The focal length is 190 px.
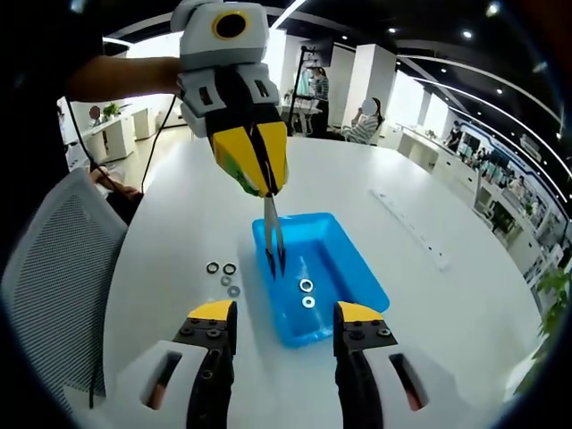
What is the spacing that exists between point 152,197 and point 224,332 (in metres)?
0.398

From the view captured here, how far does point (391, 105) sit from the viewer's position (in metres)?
3.556

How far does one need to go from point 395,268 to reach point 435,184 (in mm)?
690

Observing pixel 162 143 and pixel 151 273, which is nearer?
pixel 151 273

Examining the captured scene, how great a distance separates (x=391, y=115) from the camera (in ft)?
12.201

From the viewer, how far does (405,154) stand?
263.2 centimetres

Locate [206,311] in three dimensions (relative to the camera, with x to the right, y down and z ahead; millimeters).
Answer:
(-44, 50, 86)

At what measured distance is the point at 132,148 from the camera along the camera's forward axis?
2394 millimetres

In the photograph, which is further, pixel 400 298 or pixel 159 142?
pixel 159 142

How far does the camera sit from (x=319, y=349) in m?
0.173

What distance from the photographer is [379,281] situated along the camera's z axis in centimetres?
25.6

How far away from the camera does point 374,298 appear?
18.9 centimetres

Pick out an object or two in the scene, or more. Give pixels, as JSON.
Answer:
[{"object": "tweezers", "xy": [270, 228]}]

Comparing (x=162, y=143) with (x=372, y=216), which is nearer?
(x=372, y=216)

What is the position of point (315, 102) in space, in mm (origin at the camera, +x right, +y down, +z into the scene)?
(339, -1409, 1960)

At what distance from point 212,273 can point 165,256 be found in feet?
0.274

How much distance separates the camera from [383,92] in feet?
10.543

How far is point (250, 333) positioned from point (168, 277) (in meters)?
0.136
